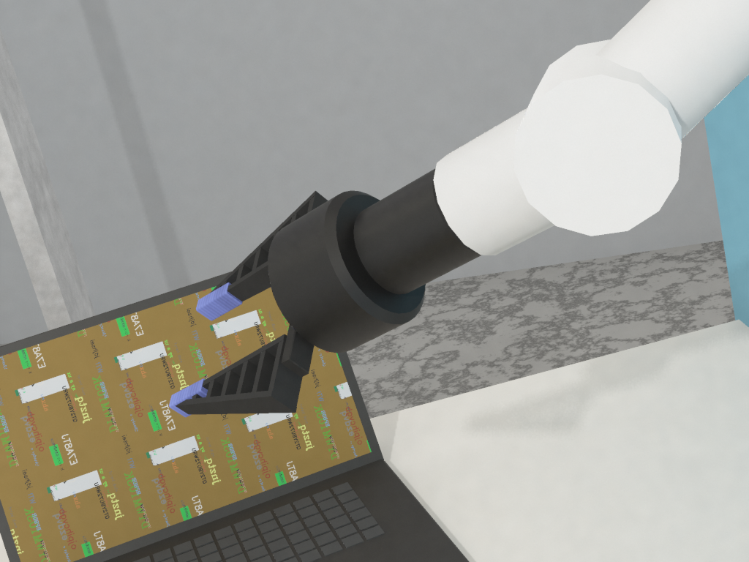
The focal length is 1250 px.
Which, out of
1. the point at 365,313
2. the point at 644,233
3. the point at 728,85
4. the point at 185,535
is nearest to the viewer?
the point at 728,85

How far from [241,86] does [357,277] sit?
3306mm

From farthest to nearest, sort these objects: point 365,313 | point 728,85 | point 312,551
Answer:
point 312,551
point 365,313
point 728,85

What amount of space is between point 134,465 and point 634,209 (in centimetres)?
75.5

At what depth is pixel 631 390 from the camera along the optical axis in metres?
1.22

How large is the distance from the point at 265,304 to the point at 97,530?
0.839 ft

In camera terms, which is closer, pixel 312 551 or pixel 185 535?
pixel 312 551

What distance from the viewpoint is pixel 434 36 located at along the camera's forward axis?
3599 mm

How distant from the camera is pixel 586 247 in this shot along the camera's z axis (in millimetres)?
3728

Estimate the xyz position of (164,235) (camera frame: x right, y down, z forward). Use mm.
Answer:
(-681, -148, 4038)

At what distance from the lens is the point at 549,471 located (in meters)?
1.11

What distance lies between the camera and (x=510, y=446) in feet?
3.84

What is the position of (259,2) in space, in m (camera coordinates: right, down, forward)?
(-0.340, -0.821, 3.681)

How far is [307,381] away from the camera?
1.18 m

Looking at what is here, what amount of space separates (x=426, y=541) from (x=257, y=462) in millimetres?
209

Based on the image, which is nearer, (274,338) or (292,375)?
(292,375)

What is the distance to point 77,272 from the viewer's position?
263.6 centimetres

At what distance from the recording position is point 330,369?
118.5cm

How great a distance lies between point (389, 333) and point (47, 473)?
8.064 ft

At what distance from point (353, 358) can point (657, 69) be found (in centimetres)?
298.1

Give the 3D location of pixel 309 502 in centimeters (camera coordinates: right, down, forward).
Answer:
(-5.9, 20.1, 113.4)

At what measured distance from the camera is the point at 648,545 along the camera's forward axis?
96.5 centimetres

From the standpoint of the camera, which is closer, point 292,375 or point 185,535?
point 292,375
